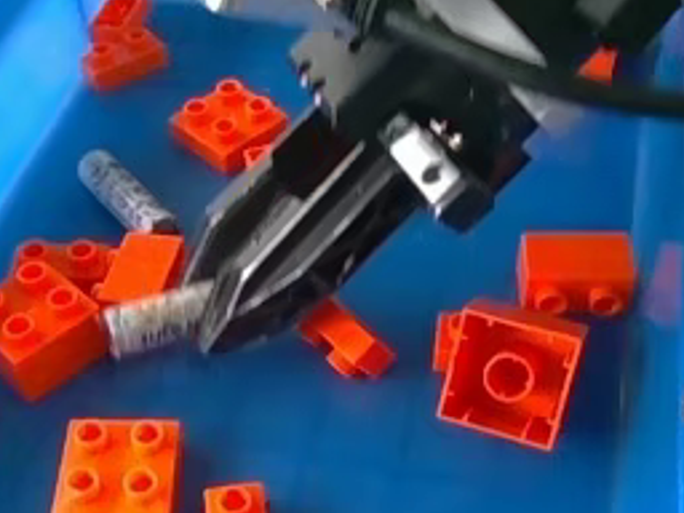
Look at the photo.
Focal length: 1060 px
Checking: how far is the spot at pixel x=207, y=487 from my camera right now, in inches?
Answer:
10.5 inches
Checking: how far is the spot at pixel x=249, y=241 from my camera right now, in inches?
Answer:
11.5 inches
Checking: how far is the spot at pixel x=498, y=46 from my camera right now, in inches?
Answer:
9.4 inches
